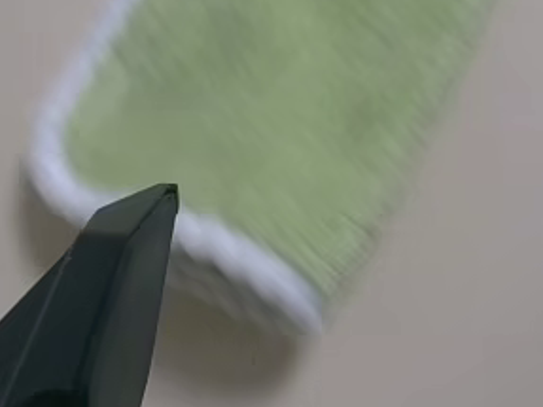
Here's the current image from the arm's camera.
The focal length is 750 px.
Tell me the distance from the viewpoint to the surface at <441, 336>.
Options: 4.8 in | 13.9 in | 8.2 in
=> 8.2 in
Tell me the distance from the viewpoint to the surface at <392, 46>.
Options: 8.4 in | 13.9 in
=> 8.4 in
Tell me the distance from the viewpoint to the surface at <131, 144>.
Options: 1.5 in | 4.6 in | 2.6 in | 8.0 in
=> 8.0 in
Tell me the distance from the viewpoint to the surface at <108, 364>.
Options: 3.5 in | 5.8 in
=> 3.5 in
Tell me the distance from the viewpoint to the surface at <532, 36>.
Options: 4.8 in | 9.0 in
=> 9.0 in
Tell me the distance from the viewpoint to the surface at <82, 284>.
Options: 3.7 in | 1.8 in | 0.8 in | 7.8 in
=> 3.7 in
